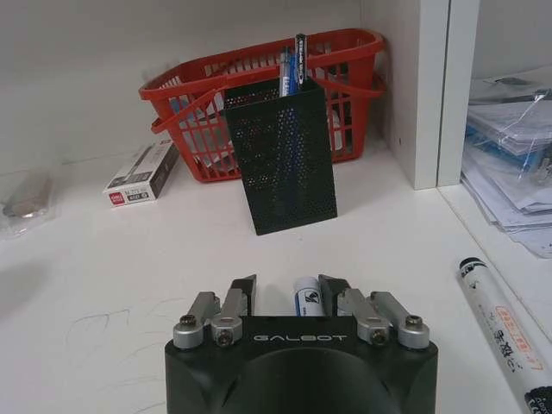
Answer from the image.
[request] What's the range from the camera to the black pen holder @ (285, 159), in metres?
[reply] Approximately 0.257 metres
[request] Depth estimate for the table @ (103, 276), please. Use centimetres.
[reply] Approximately 28.4 centimetres
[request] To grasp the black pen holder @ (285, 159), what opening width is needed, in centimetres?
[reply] Approximately 7.0 centimetres
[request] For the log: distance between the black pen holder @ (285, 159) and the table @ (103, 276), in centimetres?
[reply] Approximately 18.1 centimetres
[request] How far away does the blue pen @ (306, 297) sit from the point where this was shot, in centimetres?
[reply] Approximately 20.4 centimetres
